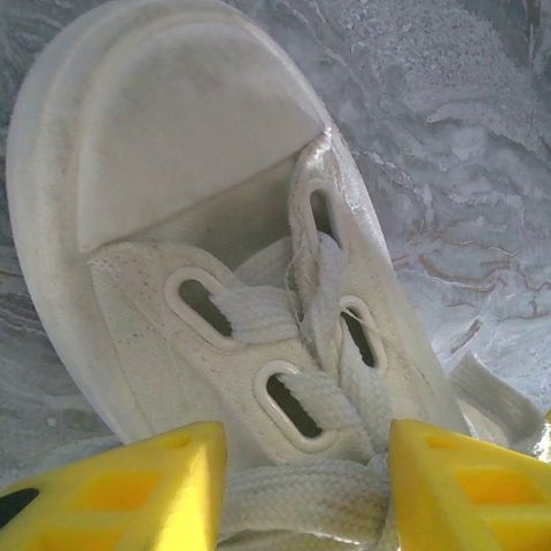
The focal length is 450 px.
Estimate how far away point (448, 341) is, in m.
0.213
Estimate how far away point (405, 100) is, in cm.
19.3
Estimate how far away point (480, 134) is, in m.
0.215
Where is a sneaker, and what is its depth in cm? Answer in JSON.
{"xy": [201, 249], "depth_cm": 10.6}
